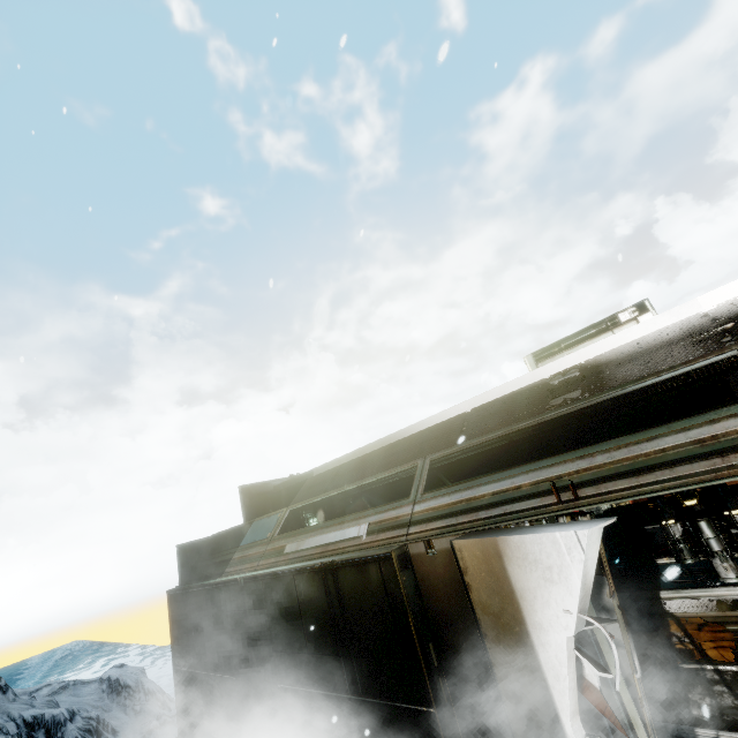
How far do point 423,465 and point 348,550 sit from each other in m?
1.53

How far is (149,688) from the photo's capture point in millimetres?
11359

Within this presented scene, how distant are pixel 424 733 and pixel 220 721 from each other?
485 centimetres

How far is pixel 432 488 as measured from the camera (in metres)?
12.0

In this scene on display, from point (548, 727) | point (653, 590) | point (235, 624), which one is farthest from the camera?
point (653, 590)

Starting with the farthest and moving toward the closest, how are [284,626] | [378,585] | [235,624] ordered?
[235,624], [284,626], [378,585]

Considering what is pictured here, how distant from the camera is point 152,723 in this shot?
9977mm

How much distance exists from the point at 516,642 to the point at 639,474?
5.46 feet

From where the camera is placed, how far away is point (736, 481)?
27.1 ft

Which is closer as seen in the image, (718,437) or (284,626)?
(718,437)

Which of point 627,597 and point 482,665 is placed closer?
point 482,665

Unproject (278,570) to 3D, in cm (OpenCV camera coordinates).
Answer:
(-137, 304, 558)

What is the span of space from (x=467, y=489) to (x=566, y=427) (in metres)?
5.50

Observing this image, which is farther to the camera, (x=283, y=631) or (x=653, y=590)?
(x=653, y=590)

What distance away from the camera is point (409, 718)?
385cm

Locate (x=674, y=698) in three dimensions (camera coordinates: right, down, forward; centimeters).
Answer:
(435, 470, 527)

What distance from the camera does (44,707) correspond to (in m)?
9.35

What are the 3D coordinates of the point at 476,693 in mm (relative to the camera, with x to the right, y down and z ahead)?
(1053, 3172, 3605)

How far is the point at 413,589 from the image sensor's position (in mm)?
4137

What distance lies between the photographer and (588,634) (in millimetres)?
2906

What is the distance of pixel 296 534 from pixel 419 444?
8.82 ft

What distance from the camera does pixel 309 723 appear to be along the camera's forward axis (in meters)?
4.89

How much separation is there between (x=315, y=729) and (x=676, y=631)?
21.5ft
